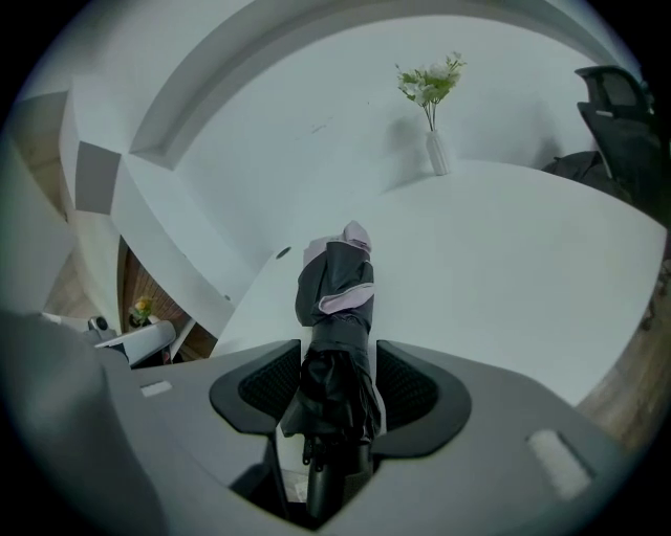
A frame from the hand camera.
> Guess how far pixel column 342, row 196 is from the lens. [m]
Pixel column 342, row 196 sits about 0.524 metres away.
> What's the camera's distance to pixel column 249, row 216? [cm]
56.6 centimetres.
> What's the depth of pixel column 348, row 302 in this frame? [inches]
Maybe 5.1 inches.
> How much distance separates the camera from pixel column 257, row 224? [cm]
Maybe 58.7 centimetres.
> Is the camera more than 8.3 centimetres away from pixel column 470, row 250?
yes
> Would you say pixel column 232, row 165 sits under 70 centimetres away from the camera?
yes
